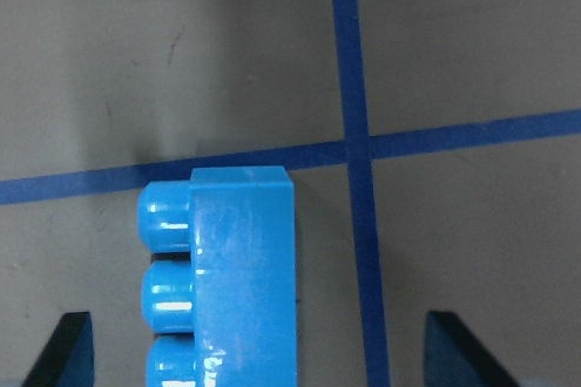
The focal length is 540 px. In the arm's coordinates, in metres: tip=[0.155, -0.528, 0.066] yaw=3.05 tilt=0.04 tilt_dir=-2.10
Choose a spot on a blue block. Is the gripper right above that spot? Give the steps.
Blue block: pixel (221, 304)
Where the gripper would land: (253, 275)
Offset right in the picture ≈ -0.012 m
Offset up in the picture ≈ -0.010 m
Picture right, in the arm's axes = (cos(yaw), sin(yaw)) = (cos(3.05), sin(3.05)) = (-0.996, 0.091)
Picture up, in the arm's axes = (-sin(yaw), cos(yaw)) = (-0.091, -0.996)
Move = offset right × picture right + offset up × picture up = -0.012 × (-0.996, 0.091) + (-0.010) × (-0.091, -0.996) = (0.013, 0.009) m
Goal = tip + move = (0.155, -0.528) + (0.013, 0.009) = (0.168, -0.519) m
Distance to move = √(0.013² + 0.009²) = 0.016 m
Lined up (within 0.02 m)? 0.016 < 0.02, so yes
